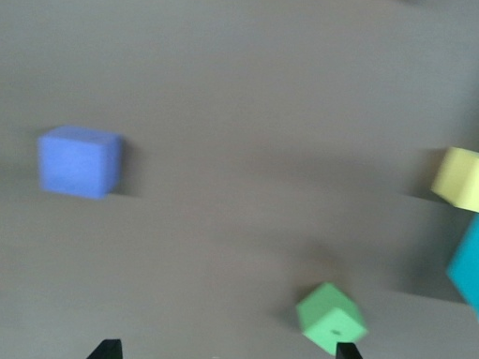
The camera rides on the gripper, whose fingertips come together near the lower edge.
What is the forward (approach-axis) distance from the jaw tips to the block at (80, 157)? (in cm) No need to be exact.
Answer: 23 centimeters
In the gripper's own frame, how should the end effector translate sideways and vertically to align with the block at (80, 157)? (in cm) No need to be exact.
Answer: 17 centimeters left; 10 centimeters up
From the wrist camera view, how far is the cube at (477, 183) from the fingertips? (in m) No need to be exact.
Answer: 0.37 meters
